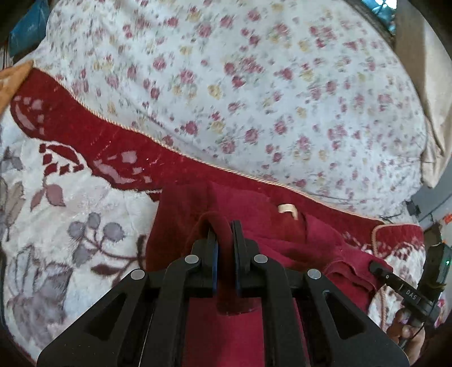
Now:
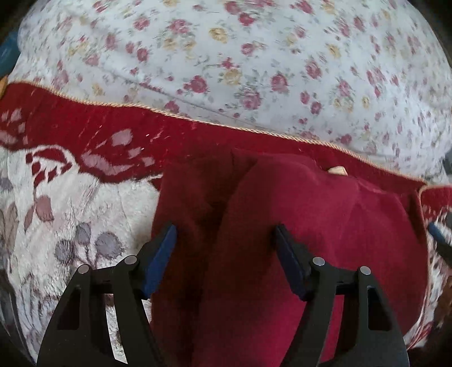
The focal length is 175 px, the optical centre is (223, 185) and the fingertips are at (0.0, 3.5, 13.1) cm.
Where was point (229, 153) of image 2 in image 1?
[205, 184]
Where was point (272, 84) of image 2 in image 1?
[245, 136]
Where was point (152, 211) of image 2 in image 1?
[149, 214]
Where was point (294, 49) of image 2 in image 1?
[268, 110]
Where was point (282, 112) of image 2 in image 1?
[250, 158]
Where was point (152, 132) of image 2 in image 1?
[152, 157]
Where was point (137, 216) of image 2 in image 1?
[137, 215]
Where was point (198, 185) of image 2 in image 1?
[184, 203]
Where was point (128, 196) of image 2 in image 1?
[131, 201]
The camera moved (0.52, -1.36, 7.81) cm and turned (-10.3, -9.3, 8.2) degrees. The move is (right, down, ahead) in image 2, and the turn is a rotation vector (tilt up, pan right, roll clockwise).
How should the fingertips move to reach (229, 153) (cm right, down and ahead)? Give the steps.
Same point in image 1: (205, 184)
Lens distortion: small
Corrected for the turn = (205, 184) rotated by (10.3, 9.3, -8.2) degrees = (231, 153)
Disparity in x = 231 − 229 = 2 px, too small to triangulate
Depth ≈ 17.2 cm
Right of the camera = (x − centre x) × depth / focal length = (229 − 223) × 17.2 / 175 = 0.6 cm
Down from the camera = (y − centre y) × depth / focal length = (153 − 185) × 17.2 / 175 = -3.1 cm
Offset = (right, down, depth) − fingertips = (0.6, -3.1, 17.2) − (0.0, 3.5, 13.1) = (0.6, -6.6, 4.1) cm
Would the fingertips close on that exact spot? no
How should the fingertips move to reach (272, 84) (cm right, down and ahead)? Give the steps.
Same point in image 1: (245, 136)
Lens distortion: too large to triangulate
Depth ≈ 20.5 cm
Right of the camera ≈ 6.7 cm
Down from the camera ≈ -13.9 cm
Offset = (right, down, depth) − fingertips = (6.7, -13.9, 20.5) − (0.0, 3.5, 13.1) = (6.7, -17.4, 7.4) cm
Would the fingertips close on that exact spot? no
